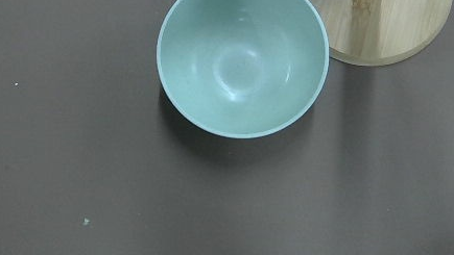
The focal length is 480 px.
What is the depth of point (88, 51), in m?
0.440
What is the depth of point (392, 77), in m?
0.424
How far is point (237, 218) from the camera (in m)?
0.406
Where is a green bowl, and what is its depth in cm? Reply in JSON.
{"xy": [243, 42], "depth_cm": 42.3}
